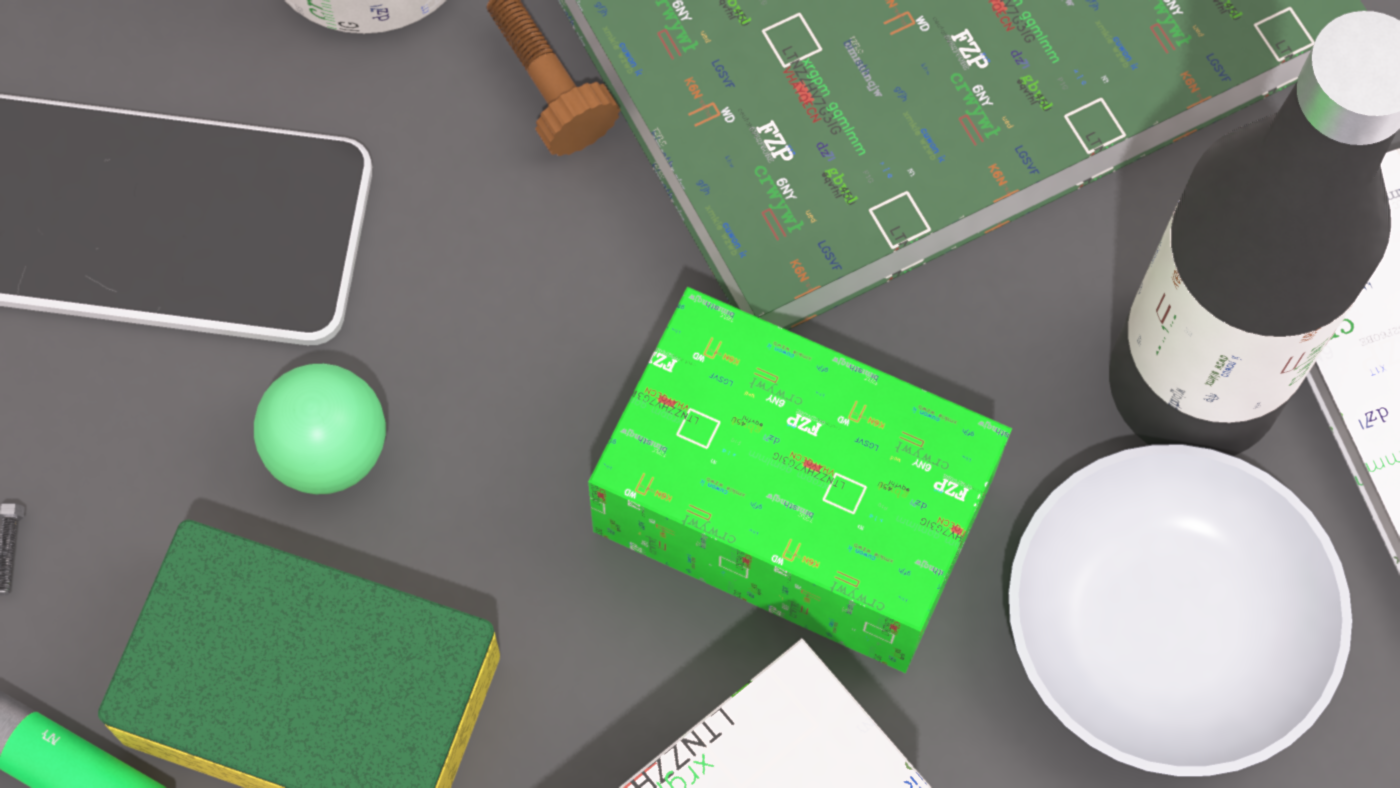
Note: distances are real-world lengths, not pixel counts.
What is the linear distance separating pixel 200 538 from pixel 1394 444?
1.286 feet

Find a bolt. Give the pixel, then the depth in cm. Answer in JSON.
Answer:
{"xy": [566, 101], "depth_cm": 87.3}

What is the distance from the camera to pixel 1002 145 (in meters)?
0.871

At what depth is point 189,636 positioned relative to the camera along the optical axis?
2.620ft

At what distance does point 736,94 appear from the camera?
87.6cm

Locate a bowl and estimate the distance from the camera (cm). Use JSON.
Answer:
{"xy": [1180, 610], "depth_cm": 83.9}

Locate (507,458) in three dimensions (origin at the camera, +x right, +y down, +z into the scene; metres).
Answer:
(-0.065, 0.022, 0.858)

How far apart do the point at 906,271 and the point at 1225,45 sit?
13.6 cm

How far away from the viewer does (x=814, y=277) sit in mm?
853

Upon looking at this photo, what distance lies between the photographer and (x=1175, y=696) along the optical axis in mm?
829

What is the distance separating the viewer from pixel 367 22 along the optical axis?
89.9 centimetres

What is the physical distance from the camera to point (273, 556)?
808 mm

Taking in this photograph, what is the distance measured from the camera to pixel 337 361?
87.0 cm

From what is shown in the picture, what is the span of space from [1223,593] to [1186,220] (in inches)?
6.17

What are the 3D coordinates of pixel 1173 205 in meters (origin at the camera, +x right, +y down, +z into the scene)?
(0.166, -0.066, 0.893)

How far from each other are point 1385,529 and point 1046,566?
11.7 cm

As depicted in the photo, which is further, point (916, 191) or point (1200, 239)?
point (916, 191)

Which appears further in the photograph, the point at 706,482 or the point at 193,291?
the point at 193,291

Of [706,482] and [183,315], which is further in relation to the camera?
[183,315]
